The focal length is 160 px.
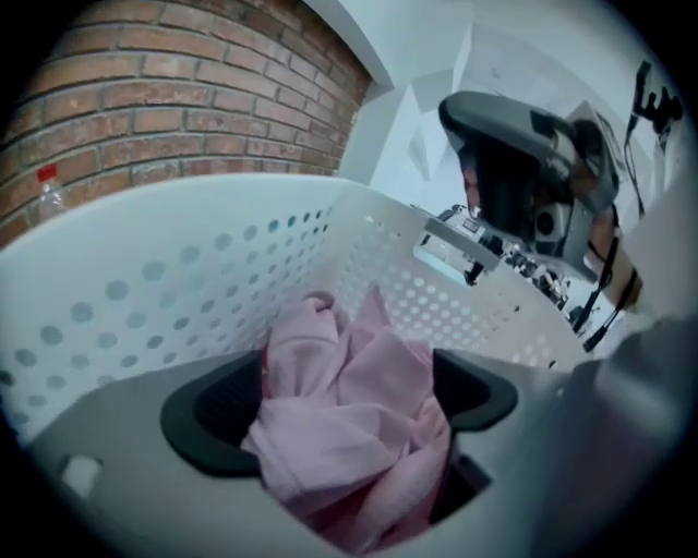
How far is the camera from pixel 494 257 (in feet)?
0.407

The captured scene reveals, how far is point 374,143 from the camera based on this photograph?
671 millimetres

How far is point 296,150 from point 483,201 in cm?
63.6

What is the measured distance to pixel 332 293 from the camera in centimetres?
19.8

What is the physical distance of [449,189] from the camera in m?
4.308

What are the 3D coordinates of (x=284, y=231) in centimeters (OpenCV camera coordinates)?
(-4.6, -2.8, 10.6)

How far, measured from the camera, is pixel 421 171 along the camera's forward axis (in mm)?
2828

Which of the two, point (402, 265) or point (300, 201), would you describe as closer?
point (300, 201)

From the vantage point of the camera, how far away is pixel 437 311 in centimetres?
16.4

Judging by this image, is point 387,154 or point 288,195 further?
point 387,154

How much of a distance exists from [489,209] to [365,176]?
782 mm

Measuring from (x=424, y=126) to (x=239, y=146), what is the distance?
5.032 feet

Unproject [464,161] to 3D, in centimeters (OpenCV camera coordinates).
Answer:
(9.7, -9.5, 10.9)

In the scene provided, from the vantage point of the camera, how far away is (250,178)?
0.061 m

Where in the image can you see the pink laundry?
[350,403]

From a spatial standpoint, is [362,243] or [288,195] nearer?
[288,195]

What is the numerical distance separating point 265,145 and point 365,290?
539mm

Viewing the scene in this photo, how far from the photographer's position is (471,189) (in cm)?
11.2
